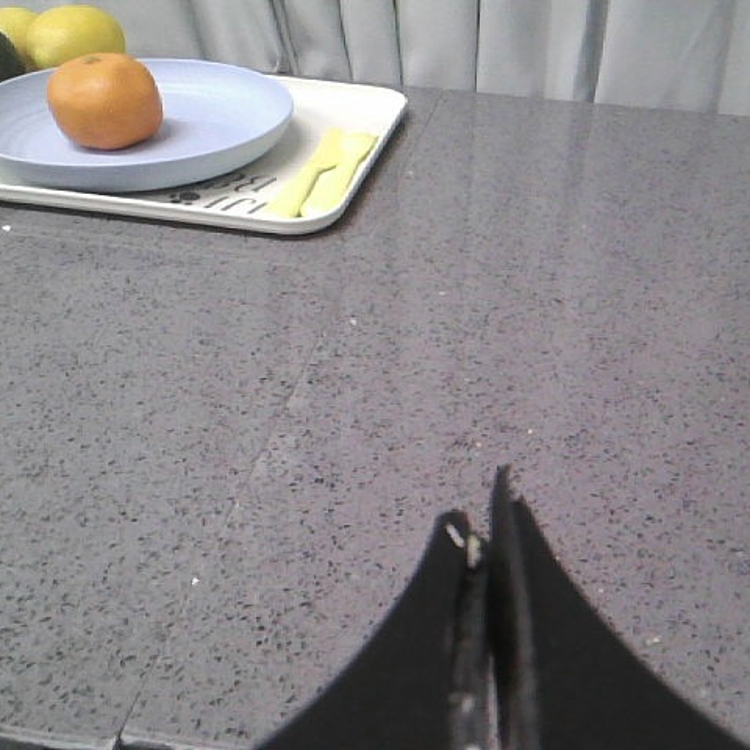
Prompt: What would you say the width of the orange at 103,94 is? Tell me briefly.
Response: The orange at 103,94 has a width of 6.9 cm.

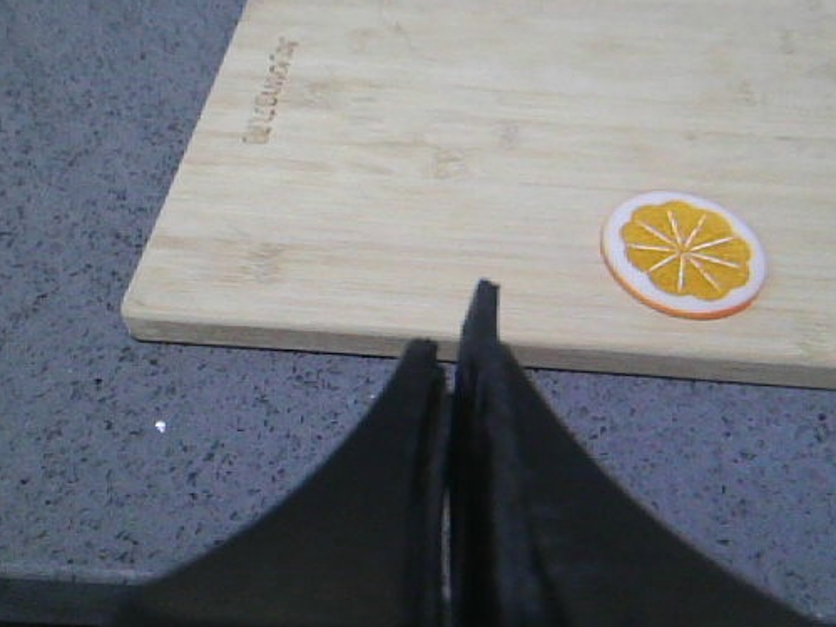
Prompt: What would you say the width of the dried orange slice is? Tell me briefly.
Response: The dried orange slice has a width of 5.8 cm.

